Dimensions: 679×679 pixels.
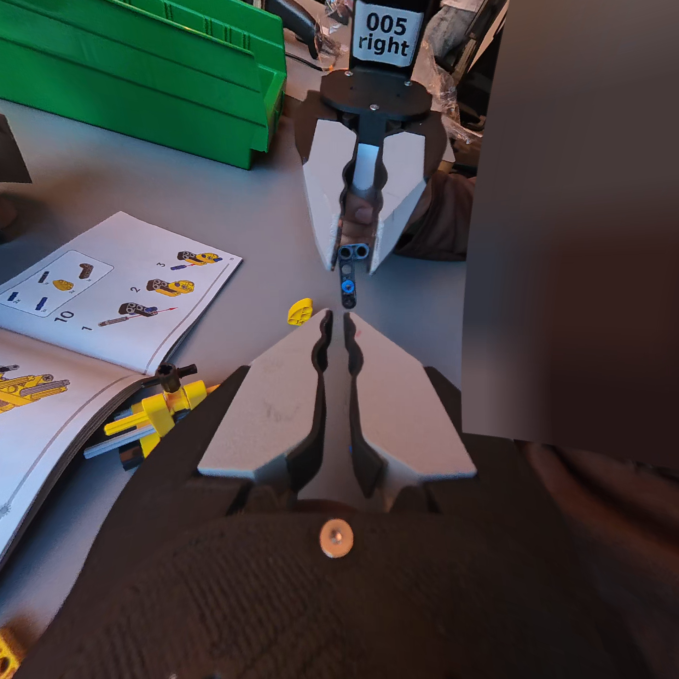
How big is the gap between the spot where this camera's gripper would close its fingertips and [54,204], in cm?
24.0

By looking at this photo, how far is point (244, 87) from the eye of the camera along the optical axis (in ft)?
0.844

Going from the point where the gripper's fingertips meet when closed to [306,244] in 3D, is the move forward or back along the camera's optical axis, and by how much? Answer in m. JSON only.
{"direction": "forward", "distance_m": 0.125}

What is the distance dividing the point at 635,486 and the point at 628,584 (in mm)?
48

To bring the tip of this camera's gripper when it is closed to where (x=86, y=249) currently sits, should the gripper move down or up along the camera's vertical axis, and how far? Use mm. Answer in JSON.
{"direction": "up", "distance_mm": 48}

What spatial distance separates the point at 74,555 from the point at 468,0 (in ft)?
9.409

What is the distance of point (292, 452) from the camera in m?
0.068

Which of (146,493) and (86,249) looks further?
(86,249)

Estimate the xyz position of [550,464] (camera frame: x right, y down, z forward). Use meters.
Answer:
(0.142, 0.084, 0.192)

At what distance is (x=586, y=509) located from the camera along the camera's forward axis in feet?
0.557

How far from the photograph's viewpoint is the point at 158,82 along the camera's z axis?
0.255m

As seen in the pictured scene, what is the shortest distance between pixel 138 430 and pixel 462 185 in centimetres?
34.9

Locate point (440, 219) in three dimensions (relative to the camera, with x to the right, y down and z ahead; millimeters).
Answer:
(105, -125, 296)

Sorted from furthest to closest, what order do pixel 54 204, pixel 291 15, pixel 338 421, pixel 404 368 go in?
pixel 291 15
pixel 54 204
pixel 338 421
pixel 404 368

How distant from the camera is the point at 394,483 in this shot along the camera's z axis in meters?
0.068

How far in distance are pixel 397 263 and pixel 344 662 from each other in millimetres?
299

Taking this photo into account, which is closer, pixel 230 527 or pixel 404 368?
pixel 230 527

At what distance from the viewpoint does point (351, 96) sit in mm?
179

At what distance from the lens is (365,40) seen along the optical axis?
180 millimetres

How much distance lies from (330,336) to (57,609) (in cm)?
14.5

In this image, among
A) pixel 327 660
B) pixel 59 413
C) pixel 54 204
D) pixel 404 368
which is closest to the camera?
pixel 327 660

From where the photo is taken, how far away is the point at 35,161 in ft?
0.771

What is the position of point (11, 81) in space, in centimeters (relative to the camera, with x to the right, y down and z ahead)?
(-29.5, -23.3, 25.6)

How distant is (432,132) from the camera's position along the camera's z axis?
0.175 metres

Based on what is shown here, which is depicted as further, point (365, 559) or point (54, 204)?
point (54, 204)

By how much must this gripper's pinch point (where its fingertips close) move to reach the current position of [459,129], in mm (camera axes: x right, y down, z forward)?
(237, -400, 410)
